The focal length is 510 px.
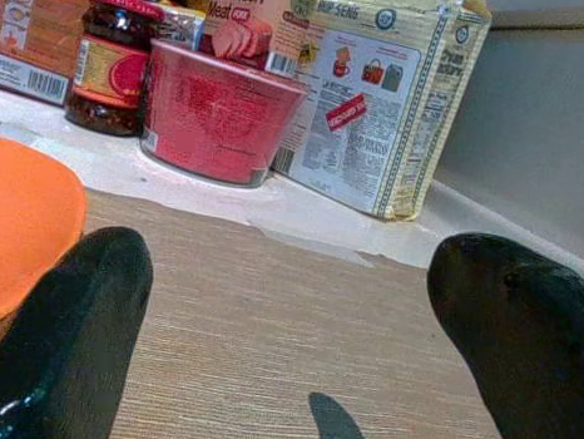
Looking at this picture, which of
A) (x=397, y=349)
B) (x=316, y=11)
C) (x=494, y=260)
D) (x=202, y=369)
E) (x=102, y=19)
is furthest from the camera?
(x=316, y=11)

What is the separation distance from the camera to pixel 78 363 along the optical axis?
0.06 meters

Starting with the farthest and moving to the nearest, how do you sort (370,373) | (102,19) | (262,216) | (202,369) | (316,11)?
(316,11), (102,19), (262,216), (370,373), (202,369)

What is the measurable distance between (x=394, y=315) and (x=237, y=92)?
0.19 meters

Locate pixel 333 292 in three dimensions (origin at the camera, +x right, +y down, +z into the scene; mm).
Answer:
(20, 36, 248)

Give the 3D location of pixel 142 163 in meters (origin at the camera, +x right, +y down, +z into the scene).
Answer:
(-0.112, -0.042, 0.363)

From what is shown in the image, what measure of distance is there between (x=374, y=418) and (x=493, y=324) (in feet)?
0.29

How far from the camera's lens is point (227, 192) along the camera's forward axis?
0.37m

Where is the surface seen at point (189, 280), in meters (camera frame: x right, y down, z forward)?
(-0.043, 0.025, 0.205)

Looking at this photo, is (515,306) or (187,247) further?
(187,247)

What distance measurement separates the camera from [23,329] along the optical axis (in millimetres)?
62

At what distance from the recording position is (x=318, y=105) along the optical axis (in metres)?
0.46

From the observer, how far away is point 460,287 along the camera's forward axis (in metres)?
0.10

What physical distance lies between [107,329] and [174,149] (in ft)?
1.02

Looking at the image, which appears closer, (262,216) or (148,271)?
(148,271)

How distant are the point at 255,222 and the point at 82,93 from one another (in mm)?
198

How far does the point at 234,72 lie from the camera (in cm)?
34.4

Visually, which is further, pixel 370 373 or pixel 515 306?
pixel 370 373

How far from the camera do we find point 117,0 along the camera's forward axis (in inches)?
14.73

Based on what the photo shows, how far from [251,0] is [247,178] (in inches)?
5.20

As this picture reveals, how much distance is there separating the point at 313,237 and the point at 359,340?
12.8 centimetres

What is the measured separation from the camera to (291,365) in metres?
0.17

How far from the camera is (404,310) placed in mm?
259
